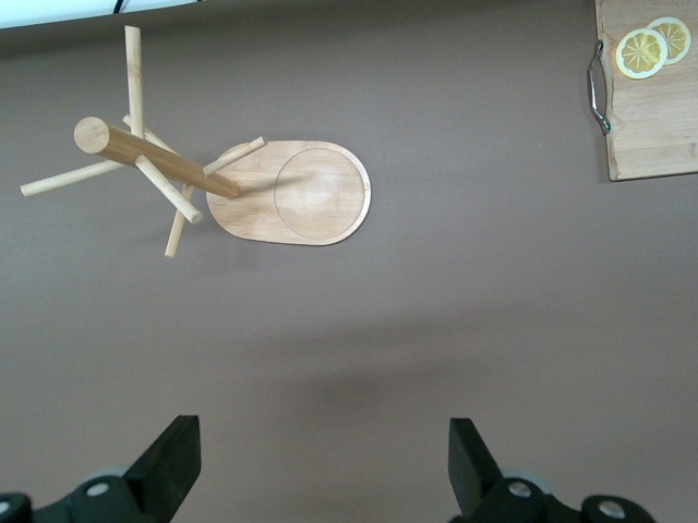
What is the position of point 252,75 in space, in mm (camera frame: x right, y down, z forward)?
(-134, -255, 563)

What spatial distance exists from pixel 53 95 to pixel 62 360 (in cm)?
36.8

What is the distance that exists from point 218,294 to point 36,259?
0.866 feet

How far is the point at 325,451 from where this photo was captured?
583 mm

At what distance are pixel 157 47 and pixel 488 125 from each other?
17.92 inches

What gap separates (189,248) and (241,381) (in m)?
0.197

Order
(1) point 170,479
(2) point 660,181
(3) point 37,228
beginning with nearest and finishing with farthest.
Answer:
(1) point 170,479
(2) point 660,181
(3) point 37,228

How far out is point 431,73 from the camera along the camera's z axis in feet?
1.812

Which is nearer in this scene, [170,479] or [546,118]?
[170,479]

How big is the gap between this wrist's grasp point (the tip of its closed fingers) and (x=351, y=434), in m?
0.450

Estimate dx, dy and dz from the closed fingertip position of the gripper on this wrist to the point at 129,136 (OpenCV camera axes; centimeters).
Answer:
(-15.6, -15.9, 14.8)

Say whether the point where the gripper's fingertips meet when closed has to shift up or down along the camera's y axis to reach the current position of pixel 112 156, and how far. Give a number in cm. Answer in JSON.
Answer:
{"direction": "up", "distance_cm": 14.3}

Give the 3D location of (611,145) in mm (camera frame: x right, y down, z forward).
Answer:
(330, -154, 534)

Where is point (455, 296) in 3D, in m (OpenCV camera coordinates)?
(0.138, 0.041, 0.565)

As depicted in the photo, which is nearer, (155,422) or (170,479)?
(170,479)

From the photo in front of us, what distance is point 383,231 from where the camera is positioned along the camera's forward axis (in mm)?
565

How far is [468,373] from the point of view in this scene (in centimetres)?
56.9

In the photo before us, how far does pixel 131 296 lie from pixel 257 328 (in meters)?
0.183

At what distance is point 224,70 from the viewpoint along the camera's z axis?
1.850ft

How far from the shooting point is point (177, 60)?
1.857 feet

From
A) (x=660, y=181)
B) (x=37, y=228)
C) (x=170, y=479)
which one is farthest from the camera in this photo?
(x=37, y=228)

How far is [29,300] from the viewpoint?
590mm

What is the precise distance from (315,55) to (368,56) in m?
0.069

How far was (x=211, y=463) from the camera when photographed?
591 mm

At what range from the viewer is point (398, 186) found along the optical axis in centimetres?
56.1

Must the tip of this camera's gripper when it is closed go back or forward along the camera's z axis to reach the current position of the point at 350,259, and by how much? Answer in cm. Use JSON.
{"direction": "forward", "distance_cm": 40.5}

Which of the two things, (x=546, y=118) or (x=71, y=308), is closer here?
(x=546, y=118)
